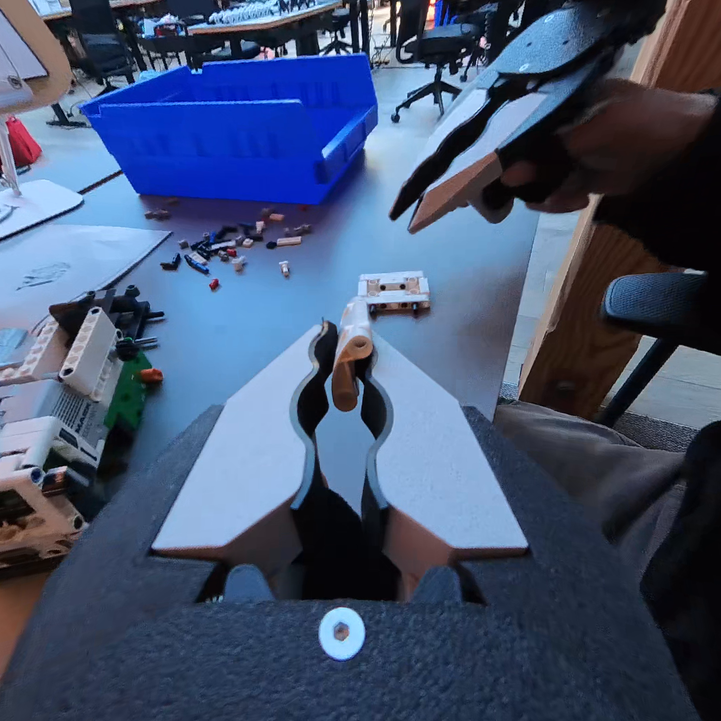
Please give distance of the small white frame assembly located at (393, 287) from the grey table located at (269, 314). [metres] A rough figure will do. 0.10 m.
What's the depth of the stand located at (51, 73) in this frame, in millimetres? 422 mm.
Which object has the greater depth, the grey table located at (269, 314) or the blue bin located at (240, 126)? The blue bin.
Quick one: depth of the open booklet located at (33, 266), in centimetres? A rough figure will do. 37 cm.
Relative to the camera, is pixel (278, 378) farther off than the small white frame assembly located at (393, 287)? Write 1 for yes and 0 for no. 0
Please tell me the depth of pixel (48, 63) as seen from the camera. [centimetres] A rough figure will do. 42 cm.
